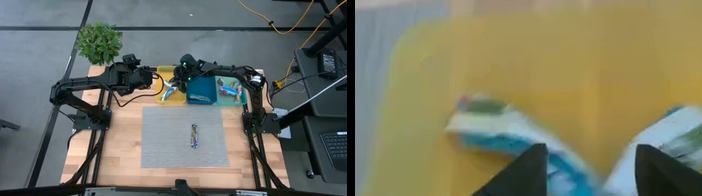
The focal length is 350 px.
How far back from the lens is the point at (357,70)? Answer in a sentence. Answer: The camera sees the point at (357,70) at a depth of 279 millimeters.
The point at (363,186): less than 400 millimeters from camera? Answer: Yes.
Check: the point at (664,85) nearer than 90 millimeters to camera? Answer: No.
